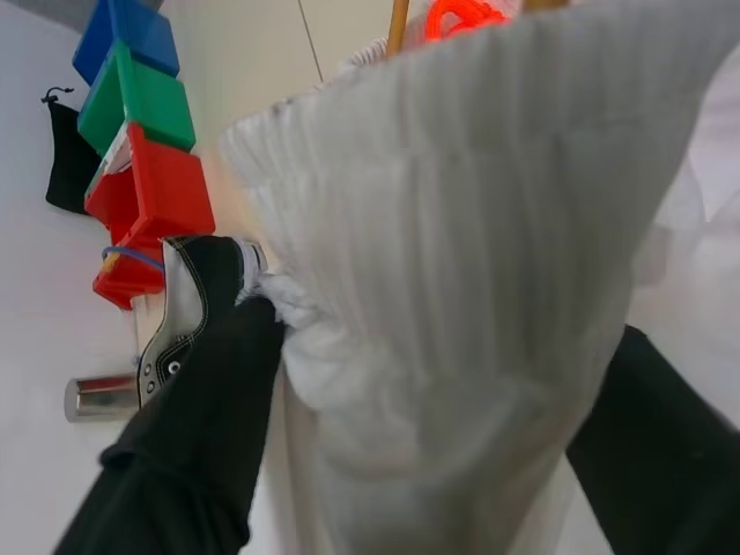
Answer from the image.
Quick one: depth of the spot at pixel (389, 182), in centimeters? 7.2 cm.
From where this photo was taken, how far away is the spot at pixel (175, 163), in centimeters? 48.2 cm.
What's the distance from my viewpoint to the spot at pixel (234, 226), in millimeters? 446 mm.
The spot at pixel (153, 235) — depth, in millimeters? 432 mm.
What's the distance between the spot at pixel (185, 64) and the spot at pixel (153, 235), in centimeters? 26.6 cm.
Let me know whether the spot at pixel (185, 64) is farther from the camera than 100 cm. No.
